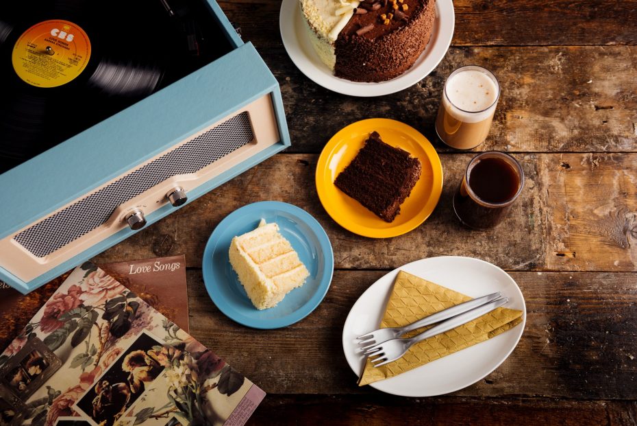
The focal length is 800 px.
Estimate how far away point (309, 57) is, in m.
1.21
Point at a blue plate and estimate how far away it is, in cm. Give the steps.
Pixel: (300, 242)
Edges: (208, 290), (329, 239)
Span in the image = sqrt((329 - 208)**2 + (290 - 239)**2) = 131 px
Real span ~ 18.7 cm
Depth = focal length * real span / span in the image = 800 * 18.7 / 131 = 114.2 cm
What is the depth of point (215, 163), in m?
1.14
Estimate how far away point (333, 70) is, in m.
1.20
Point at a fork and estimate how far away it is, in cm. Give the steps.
Pixel: (404, 345)
Edges: (370, 359), (508, 300)
Span in the image = sqrt((508 - 370)**2 + (359 - 300)**2) = 150 px
Real span ~ 20.4 cm
Depth = focal length * real span / span in the image = 800 * 20.4 / 150 = 108.8 cm
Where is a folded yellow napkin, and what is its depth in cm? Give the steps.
Pixel: (424, 305)
Edges: (366, 361), (520, 311)
Span in the image = sqrt((520 - 366)**2 + (361 - 311)**2) = 162 px
Real span ~ 22.1 cm
Depth = focal length * real span / span in the image = 800 * 22.1 / 162 = 109.1 cm
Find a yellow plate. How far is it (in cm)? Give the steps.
Pixel: (355, 209)
Edges: (317, 172), (442, 184)
Span in the image = sqrt((442 - 317)**2 + (184 - 172)**2) = 126 px
Real span ~ 18.4 cm
Depth = focal length * real span / span in the image = 800 * 18.4 / 126 = 116.8 cm
